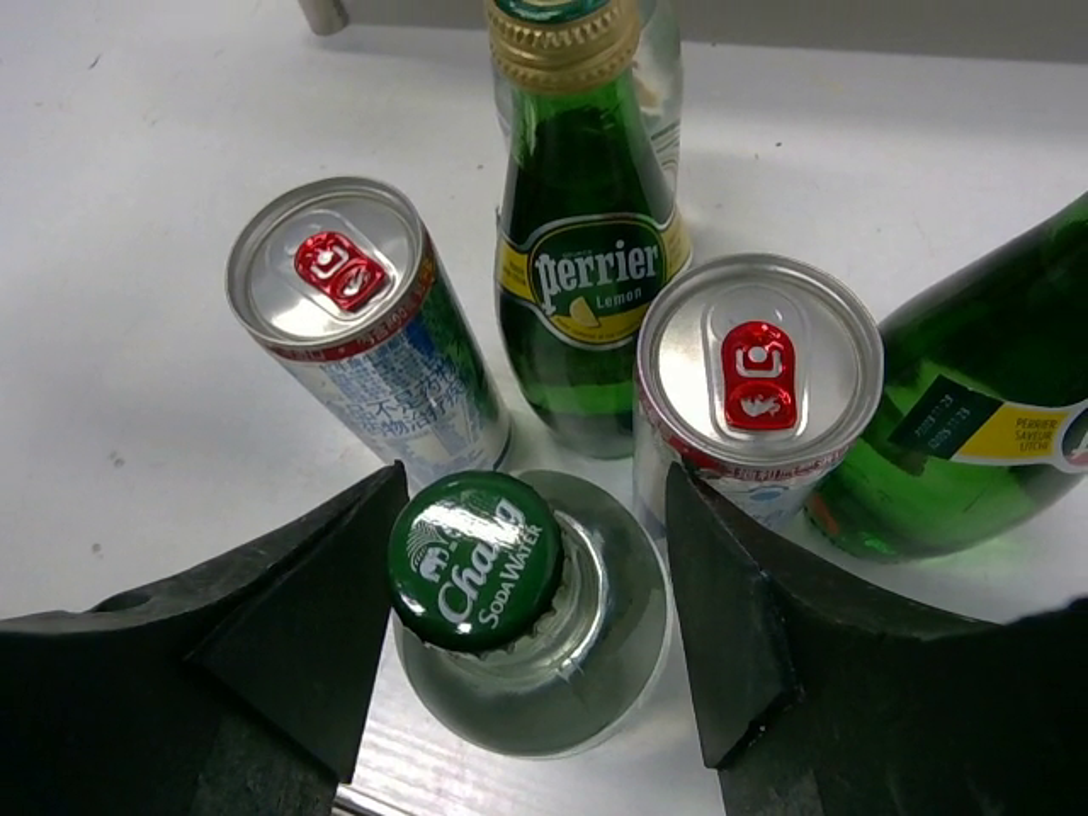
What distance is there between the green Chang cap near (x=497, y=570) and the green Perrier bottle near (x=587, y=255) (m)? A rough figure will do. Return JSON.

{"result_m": 0.09}

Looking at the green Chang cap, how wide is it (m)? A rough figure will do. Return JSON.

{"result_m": 0.03}

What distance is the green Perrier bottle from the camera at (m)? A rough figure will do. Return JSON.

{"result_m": 0.16}

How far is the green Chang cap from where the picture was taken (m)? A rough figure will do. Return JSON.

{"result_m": 0.10}

